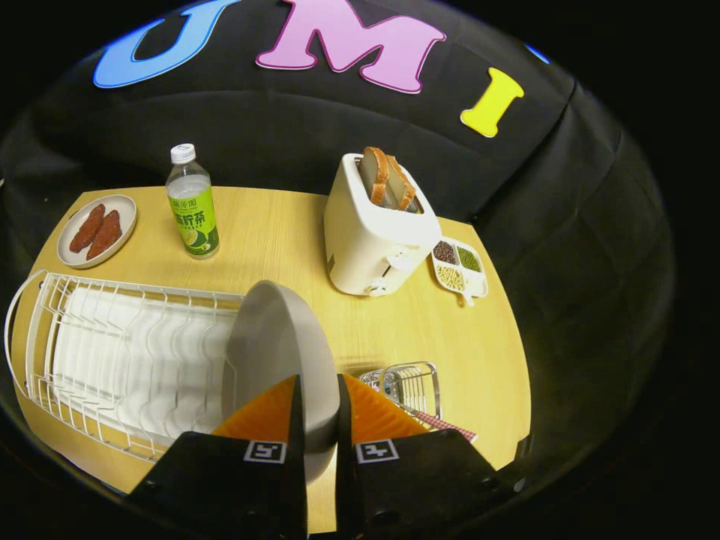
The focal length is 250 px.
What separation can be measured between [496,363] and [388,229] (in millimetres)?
375

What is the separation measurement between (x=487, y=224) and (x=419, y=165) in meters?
0.470

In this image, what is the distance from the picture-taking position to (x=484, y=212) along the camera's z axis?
880 millimetres

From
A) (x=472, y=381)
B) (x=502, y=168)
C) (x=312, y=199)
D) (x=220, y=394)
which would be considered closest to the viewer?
(x=220, y=394)

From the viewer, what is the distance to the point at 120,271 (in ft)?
0.828

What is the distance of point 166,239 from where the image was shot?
1.049ft

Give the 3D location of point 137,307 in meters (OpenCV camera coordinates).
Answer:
(-0.302, 0.058, 0.231)

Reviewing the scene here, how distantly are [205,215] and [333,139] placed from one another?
1.155ft

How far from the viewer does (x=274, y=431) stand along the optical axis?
0.071 meters

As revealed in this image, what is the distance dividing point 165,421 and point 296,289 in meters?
0.289

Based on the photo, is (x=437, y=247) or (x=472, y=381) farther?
(x=437, y=247)

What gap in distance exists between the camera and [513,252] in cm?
82.1

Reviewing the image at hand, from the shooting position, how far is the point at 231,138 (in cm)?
39.0

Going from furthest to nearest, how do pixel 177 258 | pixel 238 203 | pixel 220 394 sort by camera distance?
pixel 238 203
pixel 177 258
pixel 220 394

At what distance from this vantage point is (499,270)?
0.894m

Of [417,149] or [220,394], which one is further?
[417,149]

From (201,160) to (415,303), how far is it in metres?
0.558

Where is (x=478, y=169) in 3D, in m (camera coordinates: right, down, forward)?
(0.382, -0.357, 0.643)

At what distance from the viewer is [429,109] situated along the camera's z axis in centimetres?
43.4

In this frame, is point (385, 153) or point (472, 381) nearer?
point (472, 381)

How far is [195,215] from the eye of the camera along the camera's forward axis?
251 millimetres

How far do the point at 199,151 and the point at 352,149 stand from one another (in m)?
0.343

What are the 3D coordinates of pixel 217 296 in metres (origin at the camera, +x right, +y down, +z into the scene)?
(-0.155, 0.033, 0.237)
